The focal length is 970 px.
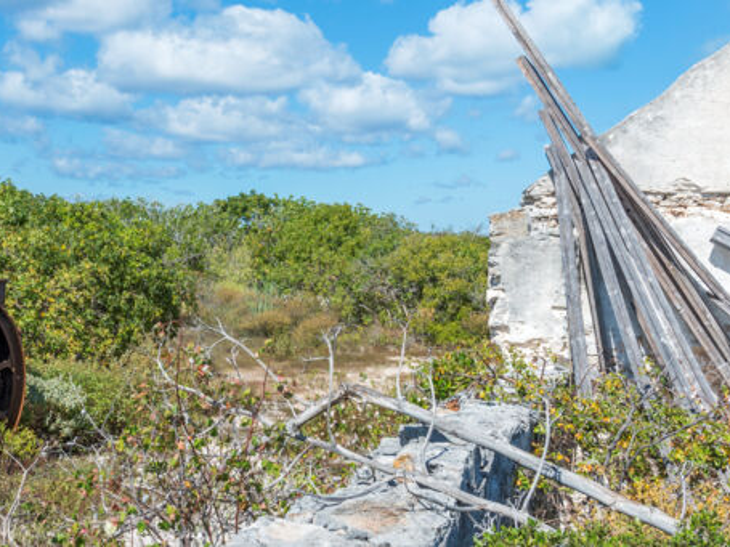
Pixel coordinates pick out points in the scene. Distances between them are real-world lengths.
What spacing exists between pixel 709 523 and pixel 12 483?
4401 millimetres

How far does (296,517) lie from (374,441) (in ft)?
10.4

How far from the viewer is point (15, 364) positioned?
7439 millimetres

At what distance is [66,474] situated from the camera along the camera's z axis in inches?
248

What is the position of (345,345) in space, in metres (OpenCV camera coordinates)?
(-0.35, 1.21, 16.46)

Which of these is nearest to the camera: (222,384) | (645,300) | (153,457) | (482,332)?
(153,457)

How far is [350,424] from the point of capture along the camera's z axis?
7.80 metres

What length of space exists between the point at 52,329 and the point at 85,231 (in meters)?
1.71

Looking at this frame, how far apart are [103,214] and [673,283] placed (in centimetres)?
808

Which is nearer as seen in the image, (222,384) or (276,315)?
(222,384)

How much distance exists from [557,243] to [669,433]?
2681 millimetres

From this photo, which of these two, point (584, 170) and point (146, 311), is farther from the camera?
point (146, 311)

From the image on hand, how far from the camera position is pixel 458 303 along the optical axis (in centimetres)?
1734

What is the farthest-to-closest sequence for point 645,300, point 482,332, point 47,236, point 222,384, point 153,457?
point 482,332, point 47,236, point 645,300, point 222,384, point 153,457

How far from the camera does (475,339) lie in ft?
46.8

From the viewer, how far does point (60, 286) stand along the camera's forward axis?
1071 cm

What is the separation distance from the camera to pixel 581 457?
258 inches

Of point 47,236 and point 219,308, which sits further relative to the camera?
point 219,308

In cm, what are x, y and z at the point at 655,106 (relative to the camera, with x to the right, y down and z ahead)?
(237, -139, 861)

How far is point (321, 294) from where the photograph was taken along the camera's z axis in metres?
19.8

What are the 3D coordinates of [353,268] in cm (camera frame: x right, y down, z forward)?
(-26, -9, 1923)

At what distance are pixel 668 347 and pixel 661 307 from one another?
31cm

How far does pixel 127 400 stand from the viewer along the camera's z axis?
790 centimetres
